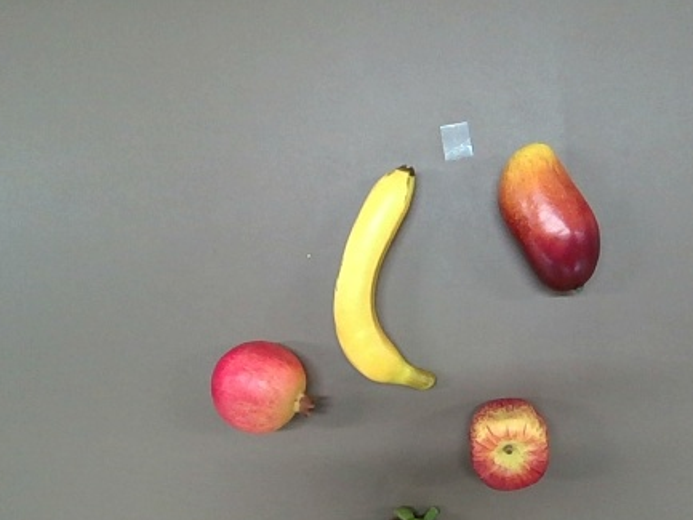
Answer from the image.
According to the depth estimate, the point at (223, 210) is 57.1 cm from the camera.
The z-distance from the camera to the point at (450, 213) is 53.5 cm.
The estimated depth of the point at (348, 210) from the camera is 55.1 cm.
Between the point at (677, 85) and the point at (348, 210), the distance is 29.5 cm.
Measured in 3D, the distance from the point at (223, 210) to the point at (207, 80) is 11.3 cm.
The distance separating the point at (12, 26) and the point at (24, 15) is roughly 1.6 cm.
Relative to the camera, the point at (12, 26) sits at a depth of 60.4 cm.
